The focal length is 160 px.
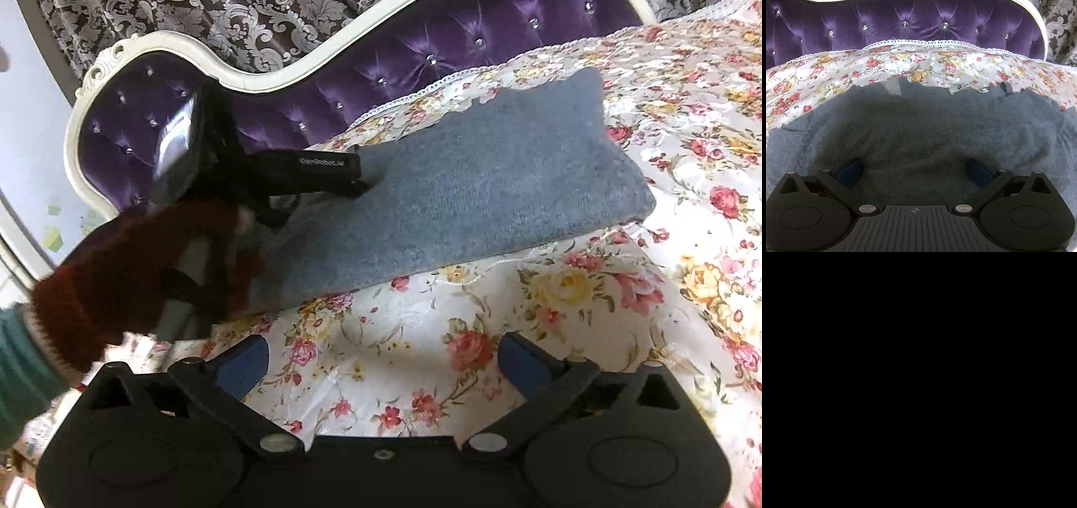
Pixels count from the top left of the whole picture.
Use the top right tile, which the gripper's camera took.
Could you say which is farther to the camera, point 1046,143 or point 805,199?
point 1046,143

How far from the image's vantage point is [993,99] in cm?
20.4

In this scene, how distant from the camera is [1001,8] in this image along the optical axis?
29.3cm

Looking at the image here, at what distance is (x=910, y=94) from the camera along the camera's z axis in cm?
19.6

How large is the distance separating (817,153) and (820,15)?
13.87 inches

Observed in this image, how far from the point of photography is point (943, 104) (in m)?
0.19

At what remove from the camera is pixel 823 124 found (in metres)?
0.15

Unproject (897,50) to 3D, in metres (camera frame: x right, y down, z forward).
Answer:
(-0.047, -0.148, 0.293)

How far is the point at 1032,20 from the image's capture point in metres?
0.32

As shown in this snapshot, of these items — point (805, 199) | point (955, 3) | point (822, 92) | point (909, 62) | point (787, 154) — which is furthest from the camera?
point (955, 3)

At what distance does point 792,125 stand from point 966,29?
0.39 m

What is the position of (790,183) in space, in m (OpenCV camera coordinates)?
(-0.075, 0.034, 0.067)

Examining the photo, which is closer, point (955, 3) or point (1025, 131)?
point (1025, 131)

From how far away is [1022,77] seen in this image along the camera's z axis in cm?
27.0

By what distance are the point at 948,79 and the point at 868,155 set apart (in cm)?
16.2

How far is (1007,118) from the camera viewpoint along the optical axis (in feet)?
0.59

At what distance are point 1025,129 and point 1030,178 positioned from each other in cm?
11.4

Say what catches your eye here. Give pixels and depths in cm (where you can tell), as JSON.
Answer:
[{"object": "floral sheet", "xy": [807, 82], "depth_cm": 22.3}, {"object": "grey knitted garment", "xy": [928, 131]}, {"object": "purple tufted headboard", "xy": [895, 21], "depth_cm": 30.9}]
